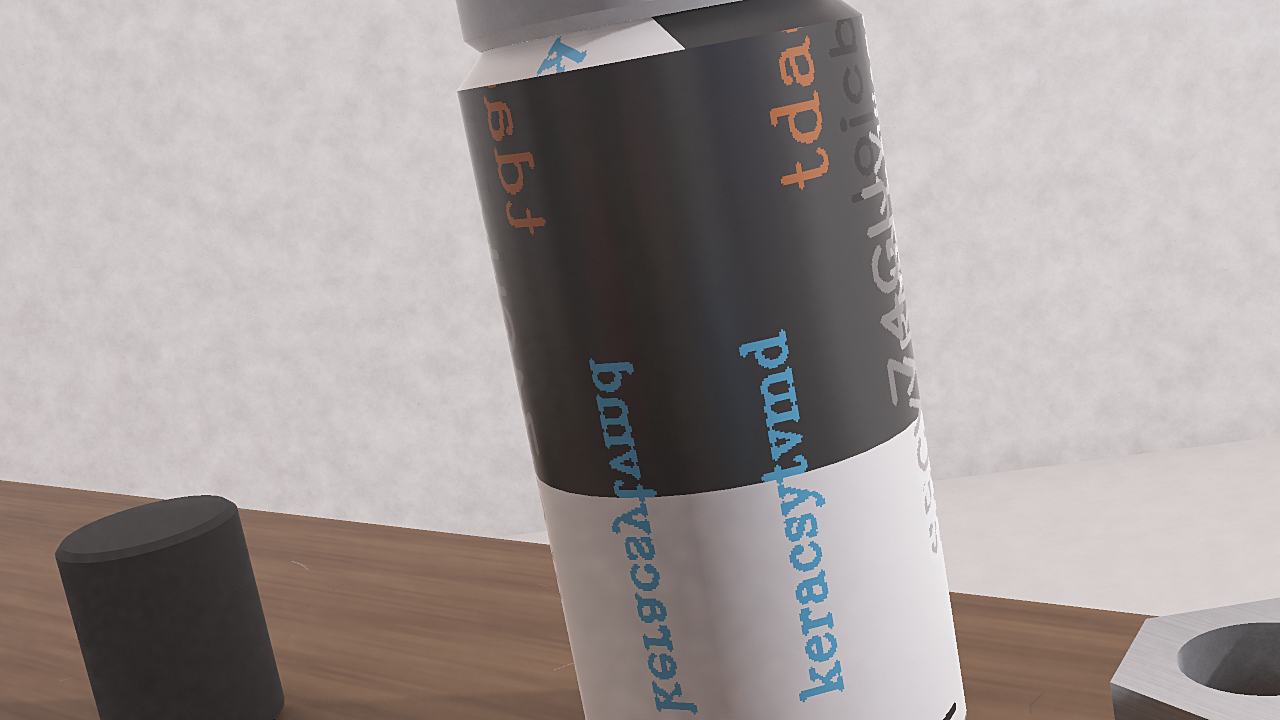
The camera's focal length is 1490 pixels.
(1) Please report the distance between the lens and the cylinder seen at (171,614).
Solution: 29 cm
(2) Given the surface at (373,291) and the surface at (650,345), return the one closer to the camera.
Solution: the surface at (650,345)
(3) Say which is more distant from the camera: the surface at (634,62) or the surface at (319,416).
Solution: the surface at (319,416)
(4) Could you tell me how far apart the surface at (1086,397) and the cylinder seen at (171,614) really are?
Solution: 305 cm
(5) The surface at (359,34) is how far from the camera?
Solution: 320 cm
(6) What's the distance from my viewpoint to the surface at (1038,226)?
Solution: 309 cm
